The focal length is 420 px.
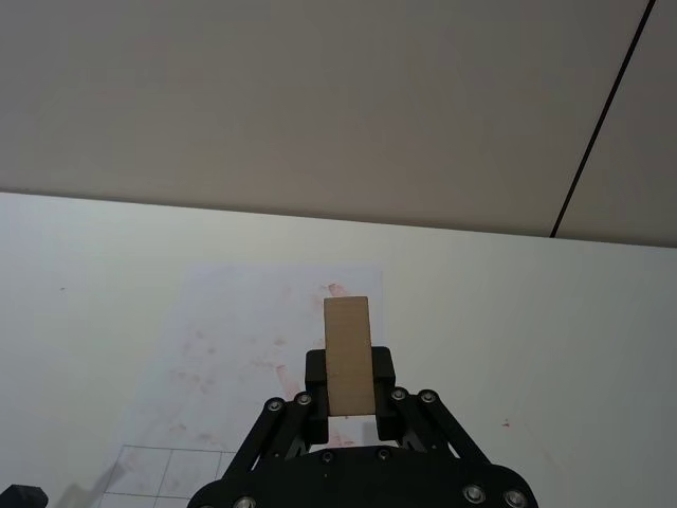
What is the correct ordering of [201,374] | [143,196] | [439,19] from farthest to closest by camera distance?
1. [143,196]
2. [201,374]
3. [439,19]

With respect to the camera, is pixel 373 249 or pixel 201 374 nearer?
pixel 201 374

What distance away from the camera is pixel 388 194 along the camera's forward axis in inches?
17.16

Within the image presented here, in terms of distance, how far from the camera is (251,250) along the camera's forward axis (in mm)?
447

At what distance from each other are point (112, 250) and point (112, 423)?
0.200m

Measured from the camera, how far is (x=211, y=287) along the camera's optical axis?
1.361 feet

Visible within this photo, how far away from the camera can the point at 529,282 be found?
0.397m

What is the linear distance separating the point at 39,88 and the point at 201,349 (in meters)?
0.318

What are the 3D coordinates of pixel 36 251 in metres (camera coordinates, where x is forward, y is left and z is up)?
(0.461, 0.338, 0.003)

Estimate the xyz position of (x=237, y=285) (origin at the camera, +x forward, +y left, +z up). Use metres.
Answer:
(0.415, 0.101, -0.031)

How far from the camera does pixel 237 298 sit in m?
0.404

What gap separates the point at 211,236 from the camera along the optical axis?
1.527 ft

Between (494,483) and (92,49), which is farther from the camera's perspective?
(92,49)

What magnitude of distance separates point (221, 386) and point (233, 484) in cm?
25.9

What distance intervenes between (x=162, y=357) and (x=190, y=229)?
165 mm

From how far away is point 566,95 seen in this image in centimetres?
32.6

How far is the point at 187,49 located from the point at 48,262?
27.6cm

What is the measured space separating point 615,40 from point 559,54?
3.5 centimetres

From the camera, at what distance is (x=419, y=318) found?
1.246 feet

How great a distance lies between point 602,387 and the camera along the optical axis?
329 mm

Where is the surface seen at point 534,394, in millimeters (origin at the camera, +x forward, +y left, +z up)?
(329, -155, -111)

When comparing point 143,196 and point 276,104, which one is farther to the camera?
point 143,196

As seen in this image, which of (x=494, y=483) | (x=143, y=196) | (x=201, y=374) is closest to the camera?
(x=494, y=483)
